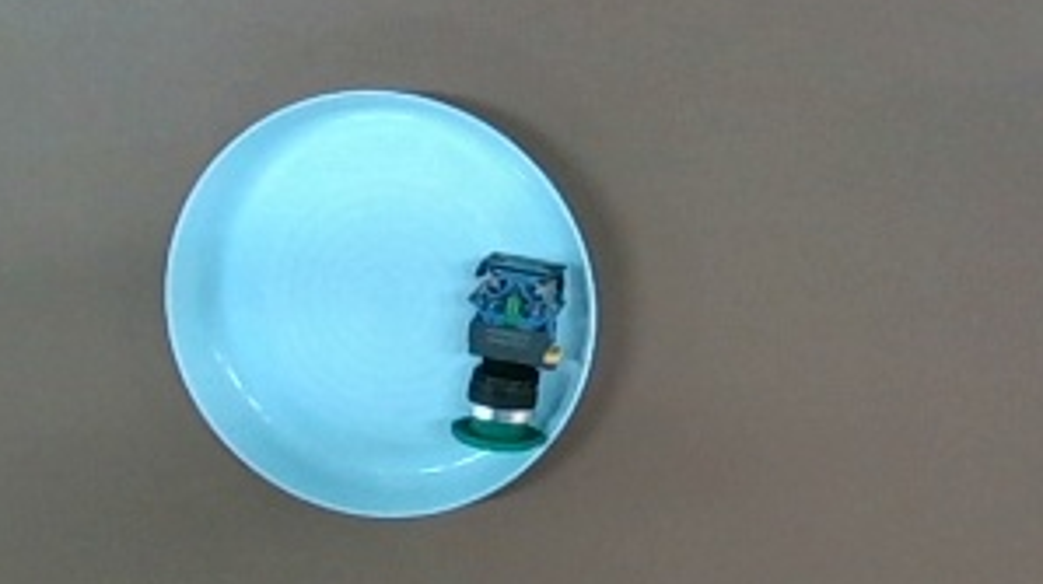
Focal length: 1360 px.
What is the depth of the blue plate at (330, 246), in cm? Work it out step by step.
Physical span ≈ 18.2 cm
Edges: (166, 304), (593, 304)
Apparent span = 593 − 166 = 427 px
Depth = focal length × physical span / apparent span = 1360 × 18.2 / 427 = 58.0 cm
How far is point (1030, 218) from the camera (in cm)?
57.0
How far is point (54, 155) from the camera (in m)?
0.590
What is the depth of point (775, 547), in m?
0.598
